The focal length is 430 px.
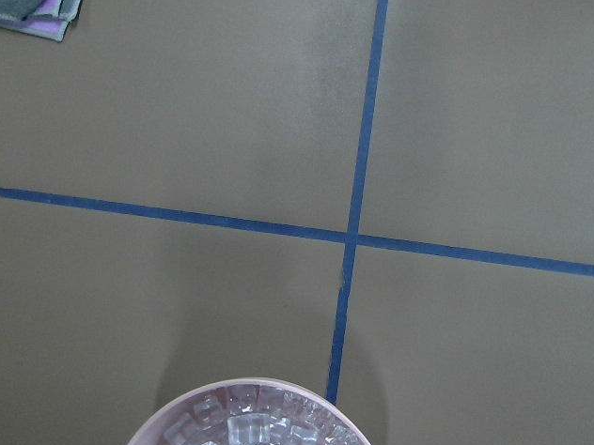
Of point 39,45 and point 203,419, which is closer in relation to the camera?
point 203,419

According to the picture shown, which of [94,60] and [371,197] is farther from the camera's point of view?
[94,60]

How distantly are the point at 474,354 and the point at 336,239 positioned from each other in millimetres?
157

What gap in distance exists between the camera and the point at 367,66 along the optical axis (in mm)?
414

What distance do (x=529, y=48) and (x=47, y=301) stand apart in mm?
511

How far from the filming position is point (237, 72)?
42.0 centimetres

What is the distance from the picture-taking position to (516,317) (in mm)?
384

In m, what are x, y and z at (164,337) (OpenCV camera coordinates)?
(-0.120, 0.105, 0.397)

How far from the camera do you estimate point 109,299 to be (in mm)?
403

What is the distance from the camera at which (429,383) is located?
382 millimetres

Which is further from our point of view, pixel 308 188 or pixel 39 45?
pixel 39 45

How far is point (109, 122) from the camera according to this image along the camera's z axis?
0.421 m

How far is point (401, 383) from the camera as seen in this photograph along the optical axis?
0.383 meters

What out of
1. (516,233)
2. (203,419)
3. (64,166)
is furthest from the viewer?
(64,166)

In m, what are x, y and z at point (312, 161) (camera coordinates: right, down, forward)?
(0.015, -0.057, 0.407)

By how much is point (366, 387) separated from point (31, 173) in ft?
1.225

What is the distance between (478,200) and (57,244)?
0.394 meters

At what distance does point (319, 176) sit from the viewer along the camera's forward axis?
15.97 inches

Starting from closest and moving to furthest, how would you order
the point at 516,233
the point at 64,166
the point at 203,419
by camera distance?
the point at 203,419 < the point at 516,233 < the point at 64,166

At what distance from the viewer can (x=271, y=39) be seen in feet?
1.383

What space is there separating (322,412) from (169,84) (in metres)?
0.327

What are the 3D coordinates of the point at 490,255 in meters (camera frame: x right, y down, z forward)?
(0.174, 0.030, 0.391)

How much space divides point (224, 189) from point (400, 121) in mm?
177
